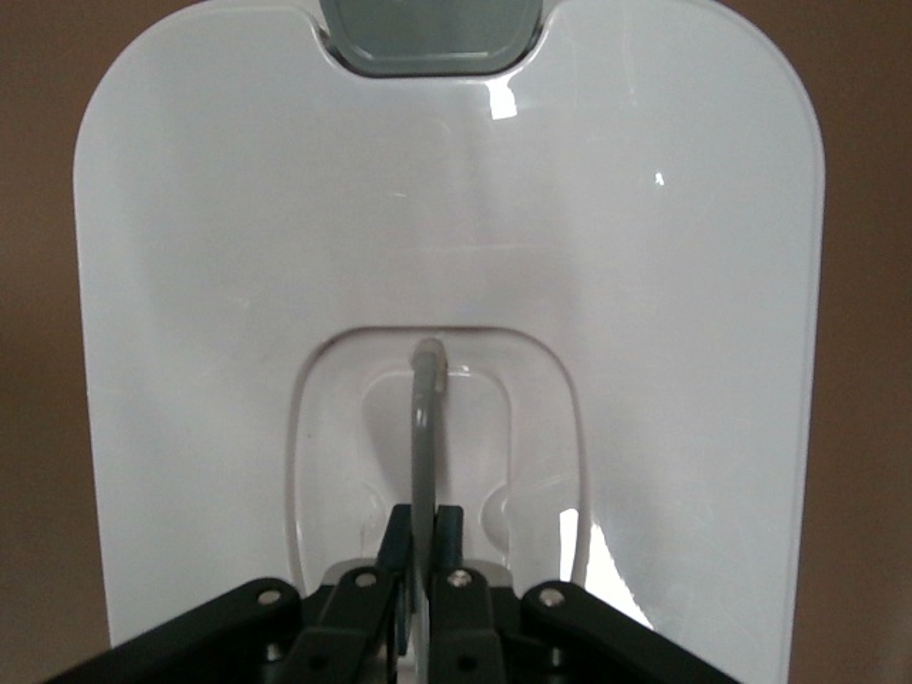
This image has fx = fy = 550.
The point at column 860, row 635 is zero millimetres above the floor.
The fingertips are two hundred sixty-two millimetres off the floor.
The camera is four hundred fifteen millimetres above the floor.
